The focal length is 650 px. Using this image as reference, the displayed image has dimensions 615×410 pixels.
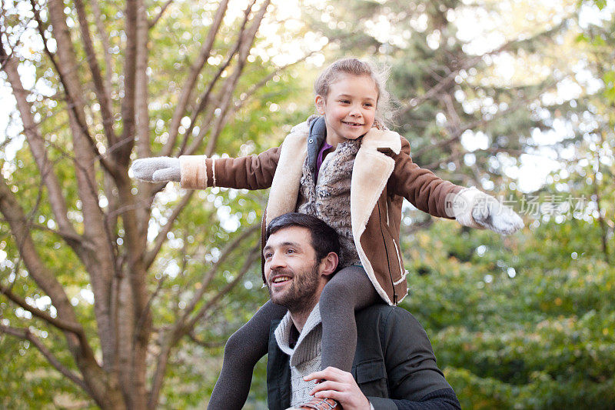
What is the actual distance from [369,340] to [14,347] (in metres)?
5.32

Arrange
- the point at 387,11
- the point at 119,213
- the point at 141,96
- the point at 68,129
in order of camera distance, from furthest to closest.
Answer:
the point at 387,11 > the point at 68,129 > the point at 141,96 > the point at 119,213

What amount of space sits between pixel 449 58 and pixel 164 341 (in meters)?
9.48

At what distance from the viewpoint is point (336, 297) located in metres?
2.23

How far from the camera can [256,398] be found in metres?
9.12

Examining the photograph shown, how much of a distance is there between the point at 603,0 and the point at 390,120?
8.75 feet

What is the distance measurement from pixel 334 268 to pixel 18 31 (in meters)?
2.08

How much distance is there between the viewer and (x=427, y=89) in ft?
45.7

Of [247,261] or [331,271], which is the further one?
[247,261]

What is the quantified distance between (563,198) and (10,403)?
5.99 m

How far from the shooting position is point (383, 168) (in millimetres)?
2342

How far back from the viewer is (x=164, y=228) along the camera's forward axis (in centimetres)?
539

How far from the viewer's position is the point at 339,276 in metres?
2.31

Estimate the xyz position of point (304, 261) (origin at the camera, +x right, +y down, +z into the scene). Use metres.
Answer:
(-0.01, 0.21, 2.39)

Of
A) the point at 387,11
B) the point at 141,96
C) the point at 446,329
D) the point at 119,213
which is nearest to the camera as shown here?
the point at 119,213

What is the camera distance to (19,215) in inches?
195

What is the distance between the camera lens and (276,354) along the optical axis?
2543 millimetres

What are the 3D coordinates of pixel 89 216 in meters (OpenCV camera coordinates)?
(-1.84, 0.10, 5.51)

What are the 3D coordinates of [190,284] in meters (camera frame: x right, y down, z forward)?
(-1.33, 0.90, 7.41)

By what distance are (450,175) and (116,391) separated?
4824mm

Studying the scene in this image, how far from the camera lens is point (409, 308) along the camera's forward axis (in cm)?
989

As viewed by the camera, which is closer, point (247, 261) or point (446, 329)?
point (247, 261)
